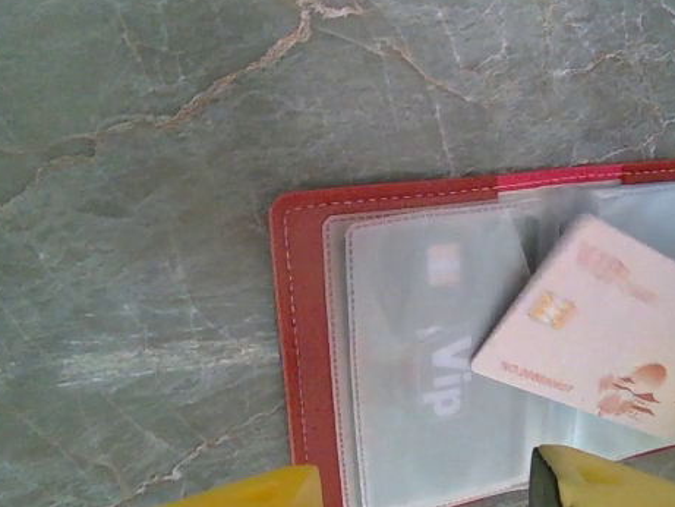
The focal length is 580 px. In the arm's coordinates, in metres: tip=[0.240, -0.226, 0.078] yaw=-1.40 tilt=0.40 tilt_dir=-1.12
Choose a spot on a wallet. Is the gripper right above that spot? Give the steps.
Wallet: pixel (397, 274)
Going straight down, the gripper lands at: (337, 325)
Offset right in the picture ≈ 0.015 m
Offset up in the picture ≈ 0.013 m
Picture right, in the arm's axes = (cos(yaw), sin(yaw)) = (cos(-1.40), sin(-1.40)) = (0.170, -0.985)
Picture up, in the arm's axes = (-sin(yaw), cos(yaw)) = (0.985, 0.170)
Move = offset right · picture right + offset up · picture up = 0.015 · (0.170, -0.985) + 0.013 · (0.985, 0.170) = (0.015, -0.013) m
Goal = tip + move = (0.240, -0.226) + (0.015, -0.013) = (0.255, -0.239) m
Distance to move = √(0.015² + (-0.013)²) = 0.01985 m
Lined up (within 0.02 m)? 0.01985 < 0.02, so yes
